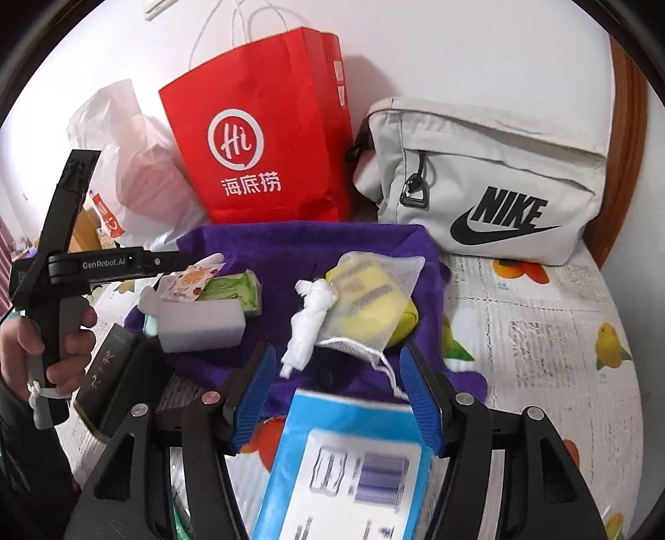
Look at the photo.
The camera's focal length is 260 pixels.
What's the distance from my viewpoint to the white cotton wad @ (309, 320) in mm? 193 mm.
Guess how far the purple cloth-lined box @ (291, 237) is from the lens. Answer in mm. 324 mm.
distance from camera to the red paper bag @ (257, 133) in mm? 248 mm.
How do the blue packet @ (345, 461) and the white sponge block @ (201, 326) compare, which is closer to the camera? The blue packet.
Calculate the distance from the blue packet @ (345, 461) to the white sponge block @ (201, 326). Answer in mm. 152 mm.
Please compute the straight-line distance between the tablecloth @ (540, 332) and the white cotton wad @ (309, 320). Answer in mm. 231 mm.
